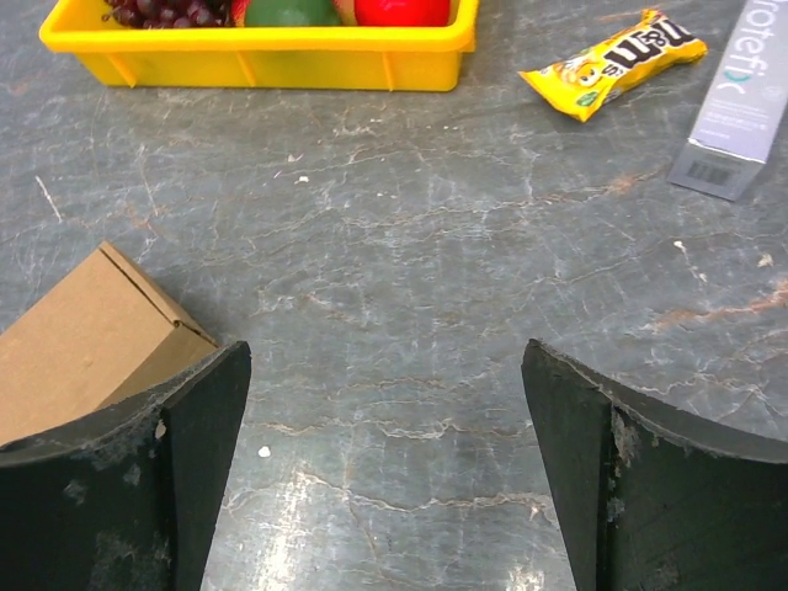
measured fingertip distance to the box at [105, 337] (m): 0.21
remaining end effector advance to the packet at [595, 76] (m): 0.25
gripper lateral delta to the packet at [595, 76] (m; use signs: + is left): -0.15
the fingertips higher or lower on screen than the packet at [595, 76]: lower
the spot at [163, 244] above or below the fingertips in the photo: above
